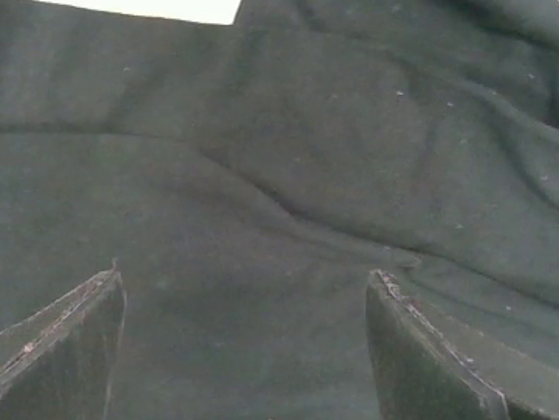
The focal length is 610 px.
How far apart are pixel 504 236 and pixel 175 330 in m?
0.133

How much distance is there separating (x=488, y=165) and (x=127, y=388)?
16.8 centimetres

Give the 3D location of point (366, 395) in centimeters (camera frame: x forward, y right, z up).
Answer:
(25.0, 3.5, -7.6)

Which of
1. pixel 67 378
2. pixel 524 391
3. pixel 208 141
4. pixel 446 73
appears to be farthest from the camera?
pixel 208 141

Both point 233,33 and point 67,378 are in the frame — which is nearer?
point 67,378

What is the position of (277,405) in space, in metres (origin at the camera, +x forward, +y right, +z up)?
(0.253, -0.001, -0.081)

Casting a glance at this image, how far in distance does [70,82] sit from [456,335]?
0.175 meters

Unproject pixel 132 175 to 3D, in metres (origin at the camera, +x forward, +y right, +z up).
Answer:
(0.223, -0.055, 0.013)

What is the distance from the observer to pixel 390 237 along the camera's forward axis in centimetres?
23.6

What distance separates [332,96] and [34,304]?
0.476ft

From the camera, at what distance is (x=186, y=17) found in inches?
8.68

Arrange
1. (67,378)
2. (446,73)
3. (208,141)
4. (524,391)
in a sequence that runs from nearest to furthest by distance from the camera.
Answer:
(524,391) → (67,378) → (446,73) → (208,141)

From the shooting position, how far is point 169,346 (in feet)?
0.812

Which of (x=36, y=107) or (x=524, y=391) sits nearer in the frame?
(x=524, y=391)

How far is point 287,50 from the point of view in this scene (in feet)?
0.706

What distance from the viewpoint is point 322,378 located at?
250 mm

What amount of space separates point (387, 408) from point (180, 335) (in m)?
0.134

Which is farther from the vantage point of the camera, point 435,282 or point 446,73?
point 435,282

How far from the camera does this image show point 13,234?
23.8 centimetres

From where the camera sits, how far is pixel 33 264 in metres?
0.241

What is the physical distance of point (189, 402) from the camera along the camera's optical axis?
0.254 metres

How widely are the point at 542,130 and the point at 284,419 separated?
151 mm

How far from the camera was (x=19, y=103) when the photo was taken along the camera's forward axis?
0.225 meters
